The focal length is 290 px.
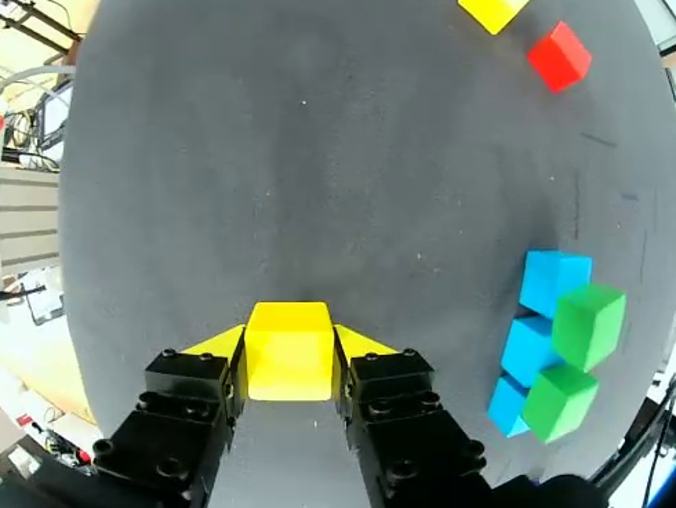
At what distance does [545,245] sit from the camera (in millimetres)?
136

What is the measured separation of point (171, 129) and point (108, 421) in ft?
0.72

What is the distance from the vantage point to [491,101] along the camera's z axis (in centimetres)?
12.3

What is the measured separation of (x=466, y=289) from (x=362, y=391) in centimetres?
9.1

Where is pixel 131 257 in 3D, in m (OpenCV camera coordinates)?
(-0.108, 0.004, 0.127)

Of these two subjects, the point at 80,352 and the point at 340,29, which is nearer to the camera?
the point at 340,29

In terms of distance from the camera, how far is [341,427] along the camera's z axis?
0.15 m

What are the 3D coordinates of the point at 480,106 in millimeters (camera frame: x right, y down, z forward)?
(76, -72, 123)

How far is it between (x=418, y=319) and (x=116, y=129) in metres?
0.19

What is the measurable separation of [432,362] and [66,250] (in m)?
0.23

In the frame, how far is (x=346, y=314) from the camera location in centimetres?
13.6

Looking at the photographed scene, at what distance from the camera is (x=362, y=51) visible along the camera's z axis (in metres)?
0.12

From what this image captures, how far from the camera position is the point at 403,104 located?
0.400 ft

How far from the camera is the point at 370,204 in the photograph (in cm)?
12.9

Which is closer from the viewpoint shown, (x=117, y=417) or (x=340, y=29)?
(x=340, y=29)

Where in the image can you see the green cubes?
[589,322]

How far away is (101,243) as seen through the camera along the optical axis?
125 mm

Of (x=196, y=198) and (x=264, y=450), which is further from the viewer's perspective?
(x=264, y=450)
